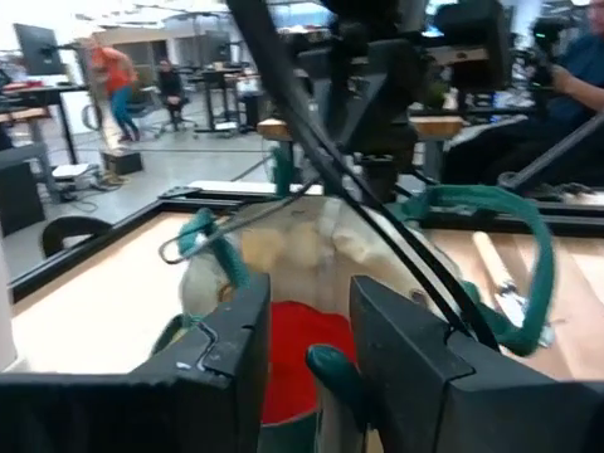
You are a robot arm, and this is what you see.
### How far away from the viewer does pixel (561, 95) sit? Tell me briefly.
Approximately 141.7 cm.

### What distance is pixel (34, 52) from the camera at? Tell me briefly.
It's 288.4 cm away.

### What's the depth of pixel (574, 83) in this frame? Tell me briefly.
137.5 cm or so.

